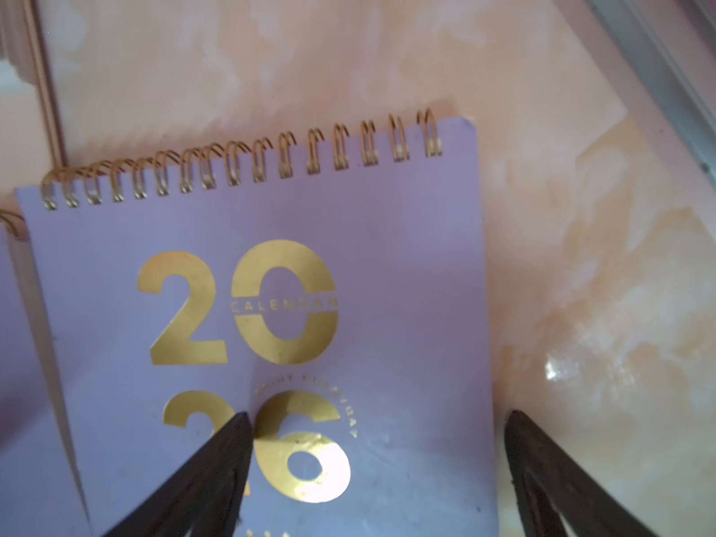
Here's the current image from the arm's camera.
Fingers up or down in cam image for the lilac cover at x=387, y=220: Up.
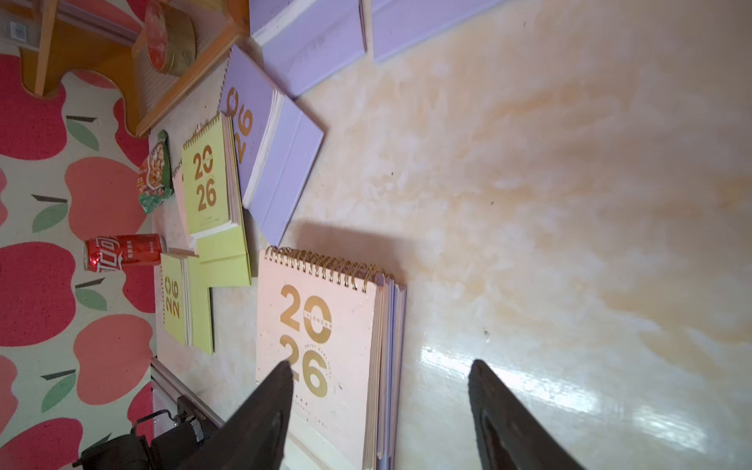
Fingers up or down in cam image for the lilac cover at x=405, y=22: Up.
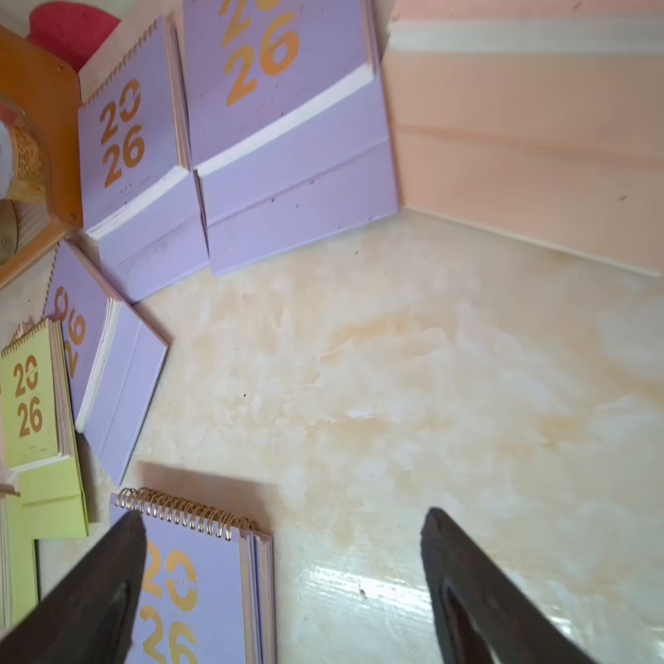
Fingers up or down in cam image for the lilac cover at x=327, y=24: Up.
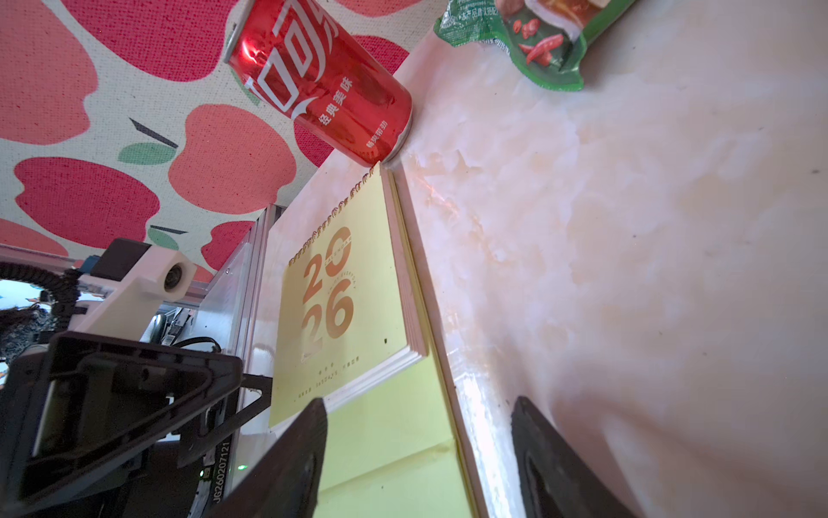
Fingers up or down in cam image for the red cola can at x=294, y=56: Up.
